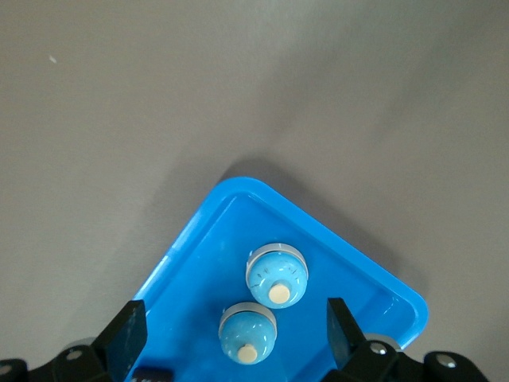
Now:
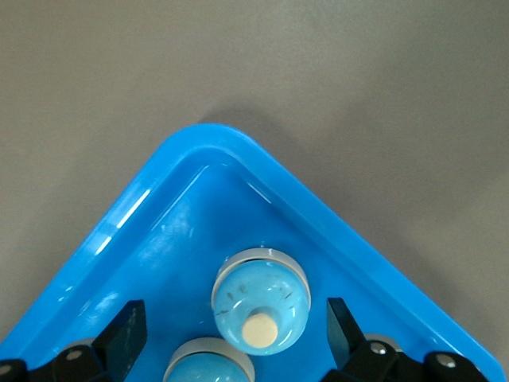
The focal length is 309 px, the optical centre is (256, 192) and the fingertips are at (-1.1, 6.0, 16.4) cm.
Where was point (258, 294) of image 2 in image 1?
[276, 273]
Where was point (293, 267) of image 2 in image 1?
[295, 253]
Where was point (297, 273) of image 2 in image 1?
[298, 256]
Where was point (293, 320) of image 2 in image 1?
[298, 285]
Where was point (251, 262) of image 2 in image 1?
[269, 253]
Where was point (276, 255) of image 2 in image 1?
[284, 247]
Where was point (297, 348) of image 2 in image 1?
[302, 303]
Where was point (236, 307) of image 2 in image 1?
[263, 282]
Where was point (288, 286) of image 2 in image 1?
[293, 265]
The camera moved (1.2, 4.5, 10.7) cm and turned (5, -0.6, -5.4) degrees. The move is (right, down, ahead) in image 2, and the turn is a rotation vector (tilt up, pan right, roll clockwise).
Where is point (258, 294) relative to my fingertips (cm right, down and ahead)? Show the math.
Same point in image 1: (276, 273)
Lens distortion: small
Corrected for the turn = (276, 273) rotated by (-5, 0.6, 5.4) degrees = (271, 304)
Parallax in x = 271 - 258 = 13 px
Pixels from centre = 271 - 256 = 15 px
Depth = (focal length * move right - pixels from centre * move ahead) / parallax = (309 * 1.2 - 15 * 10.7) / 13 = (370.8 - 160.5) / 13 = 210.3 / 13 = 16.2 cm
Right of the camera = (x - centre x) * depth / focal length = (258 - 256) * 16.2 / 309 = 0.1 cm
Down from the camera = (y - centre y) * depth / focal length = (294 - 192) * 16.2 / 309 = 5.3 cm
Offset = (right, down, depth) - fingertips = (0.1, 5.3, 16.2) - (-1.1, 6.0, 16.4) = (1.2, -0.7, -0.2) cm
Would closing now pinch that exact spot? yes
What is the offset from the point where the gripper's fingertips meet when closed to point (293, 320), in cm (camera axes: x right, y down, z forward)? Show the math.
Same point in image 1: (298, 285)
Lens distortion: small
Corrected for the turn = (298, 285) rotated by (-5, 0.6, 5.4) degrees = (292, 319)
Parallax in x = 292 - 293 = -1 px, too small to triangulate
Depth: about 17.5 cm
Right of the camera = (x - centre x) * depth / focal length = (293 - 256) * 17.5 / 309 = 2.1 cm
Down from the camera = (y - centre y) * depth / focal length = (320 - 192) * 17.5 / 309 = 7.2 cm
Offset = (right, down, depth) - fingertips = (2.1, 7.2, 17.5) - (-1.1, 6.0, 16.4) = (3.2, 1.2, 1.1) cm
Would closing now pinch that exact spot? maybe
